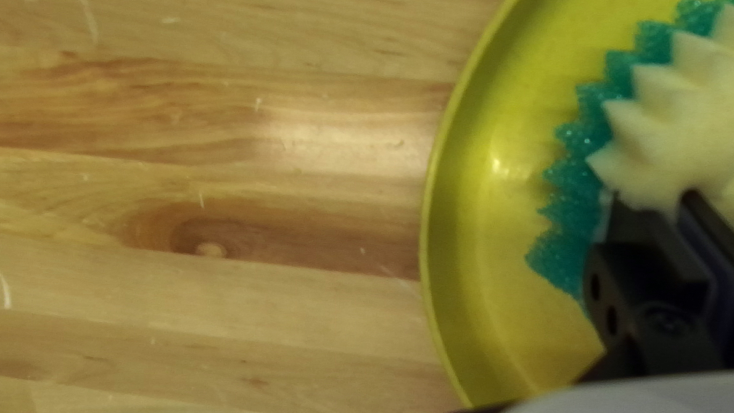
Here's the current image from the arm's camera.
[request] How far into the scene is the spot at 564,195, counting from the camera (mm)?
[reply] 165mm.
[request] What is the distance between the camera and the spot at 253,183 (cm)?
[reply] 22.2cm, roughly.
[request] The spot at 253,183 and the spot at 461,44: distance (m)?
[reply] Close to 0.082m.
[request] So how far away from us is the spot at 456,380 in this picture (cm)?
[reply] Estimated at 20.7cm.
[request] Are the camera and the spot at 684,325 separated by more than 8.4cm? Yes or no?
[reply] yes
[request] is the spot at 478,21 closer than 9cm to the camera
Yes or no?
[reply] no
